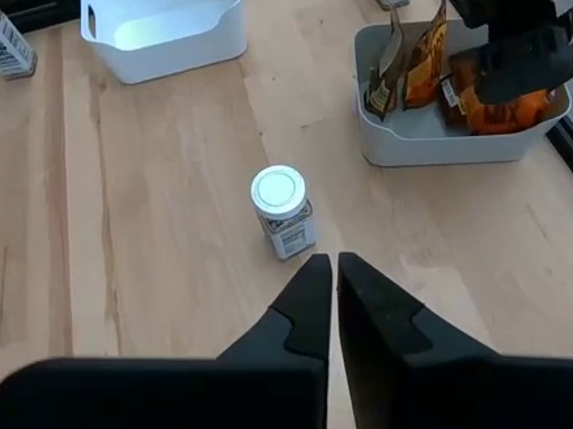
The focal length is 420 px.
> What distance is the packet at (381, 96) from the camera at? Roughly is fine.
roughly 453 mm
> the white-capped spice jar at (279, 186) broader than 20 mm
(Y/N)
Y
